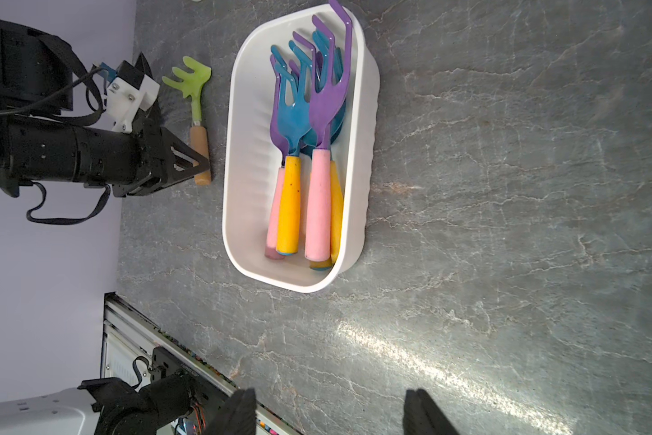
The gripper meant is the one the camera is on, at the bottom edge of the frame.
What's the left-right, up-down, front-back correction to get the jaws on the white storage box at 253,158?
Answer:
Left 0.089 metres, up 0.004 metres, forward 0.301 metres.
